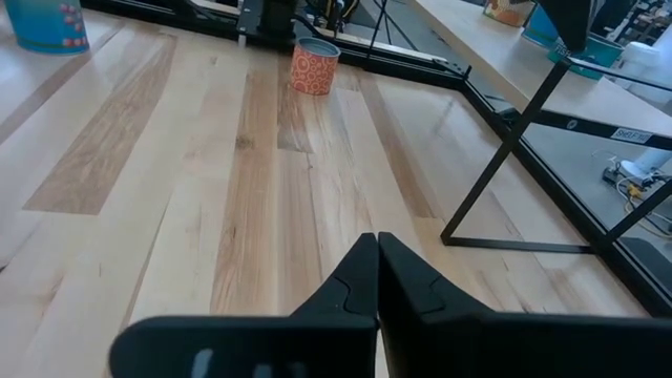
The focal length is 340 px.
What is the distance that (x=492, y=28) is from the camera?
43.4 cm

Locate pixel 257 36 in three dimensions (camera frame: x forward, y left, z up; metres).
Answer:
(0.542, 0.135, 0.247)

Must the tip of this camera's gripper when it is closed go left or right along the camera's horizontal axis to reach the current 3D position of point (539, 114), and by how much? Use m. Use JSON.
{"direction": "right", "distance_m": 0.126}

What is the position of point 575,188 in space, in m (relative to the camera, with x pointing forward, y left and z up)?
(0.448, -0.308, 0.003)

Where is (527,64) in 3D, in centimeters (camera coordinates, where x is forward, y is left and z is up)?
(33.1, -18.0, 12.3)

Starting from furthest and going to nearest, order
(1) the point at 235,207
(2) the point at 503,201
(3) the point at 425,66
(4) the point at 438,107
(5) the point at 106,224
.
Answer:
1. (3) the point at 425,66
2. (4) the point at 438,107
3. (2) the point at 503,201
4. (1) the point at 235,207
5. (5) the point at 106,224

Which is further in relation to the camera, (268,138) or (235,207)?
(268,138)

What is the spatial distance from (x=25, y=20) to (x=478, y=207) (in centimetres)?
53.0

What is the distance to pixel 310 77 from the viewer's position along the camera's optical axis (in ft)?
1.539

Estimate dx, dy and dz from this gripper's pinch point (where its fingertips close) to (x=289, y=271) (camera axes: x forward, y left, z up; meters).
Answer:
(0.148, 0.050, -0.042)

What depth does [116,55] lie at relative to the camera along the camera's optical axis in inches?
16.72

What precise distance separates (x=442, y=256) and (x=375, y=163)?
0.446ft

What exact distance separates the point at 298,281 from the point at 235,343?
224mm

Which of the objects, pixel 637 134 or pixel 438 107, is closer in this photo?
pixel 637 134

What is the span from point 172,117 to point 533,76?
1.171ft

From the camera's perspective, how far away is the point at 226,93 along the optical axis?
0.426m

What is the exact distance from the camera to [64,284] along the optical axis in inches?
8.16

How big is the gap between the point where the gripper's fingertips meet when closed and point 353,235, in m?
0.195

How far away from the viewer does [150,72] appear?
0.415 m

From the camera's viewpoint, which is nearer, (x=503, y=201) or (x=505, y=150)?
(x=505, y=150)

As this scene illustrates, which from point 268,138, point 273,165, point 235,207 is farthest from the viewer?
point 268,138

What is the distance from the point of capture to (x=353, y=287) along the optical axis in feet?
0.226

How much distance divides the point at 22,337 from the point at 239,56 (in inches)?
17.44

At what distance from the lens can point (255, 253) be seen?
0.856ft

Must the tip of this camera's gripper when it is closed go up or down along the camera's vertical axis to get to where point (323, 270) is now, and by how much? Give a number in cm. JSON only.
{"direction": "down", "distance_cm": 4.3}

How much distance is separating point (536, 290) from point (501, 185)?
16.2 cm

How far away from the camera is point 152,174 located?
0.293 metres
